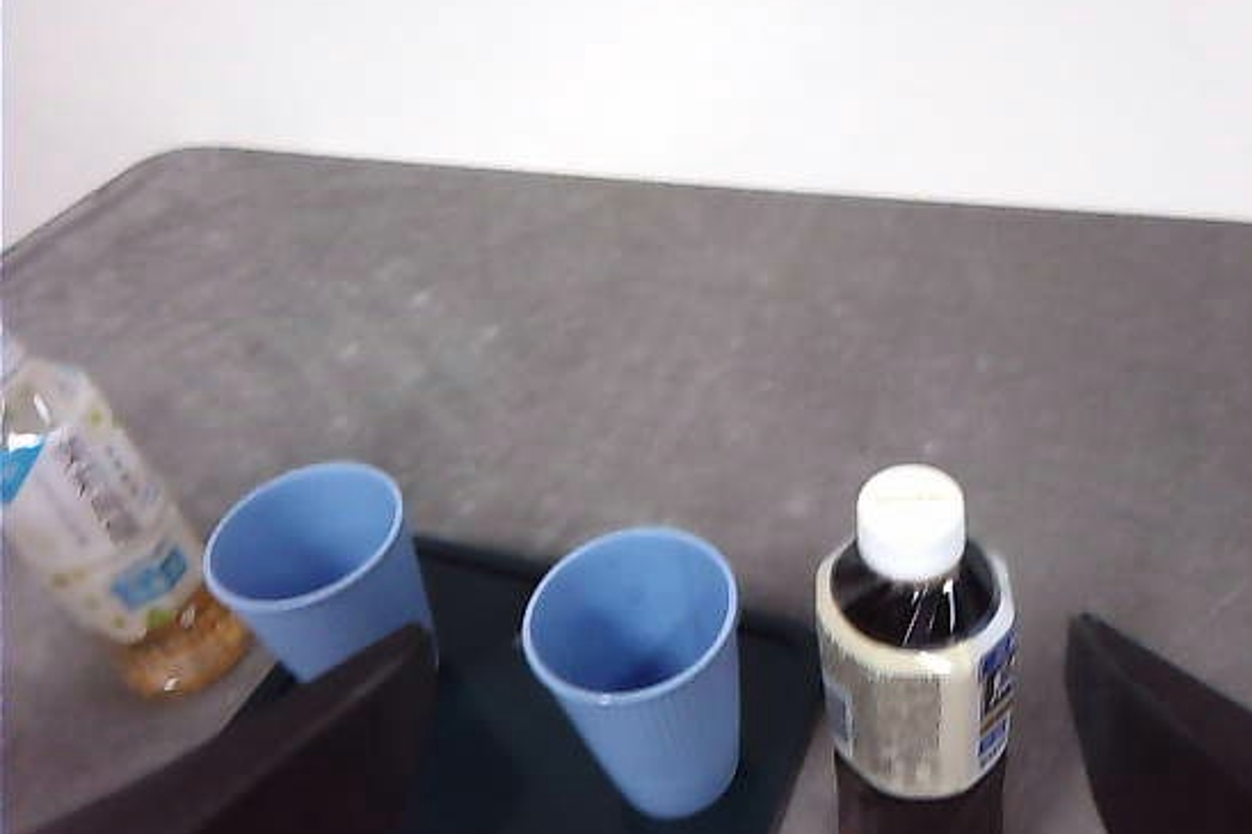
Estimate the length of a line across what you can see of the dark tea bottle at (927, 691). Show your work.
Physical span ≈ 6.0 cm
Edges: (825, 701), (1014, 683)
Apparent span = √((1014 − 825)² + (701 − 683)²) = 190 px
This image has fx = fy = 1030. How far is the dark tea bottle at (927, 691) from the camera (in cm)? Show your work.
Depth = focal length × physical span / apparent span = 1030 × 6.0 / 190 = 32.5 cm
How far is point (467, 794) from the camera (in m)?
0.460
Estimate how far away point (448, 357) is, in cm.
70.8
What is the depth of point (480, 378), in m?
0.687
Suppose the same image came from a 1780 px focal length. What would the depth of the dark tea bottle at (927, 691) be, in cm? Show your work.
Depth = focal length × physical span / apparent span = 1780 × 6.0 / 190 = 56.2 cm
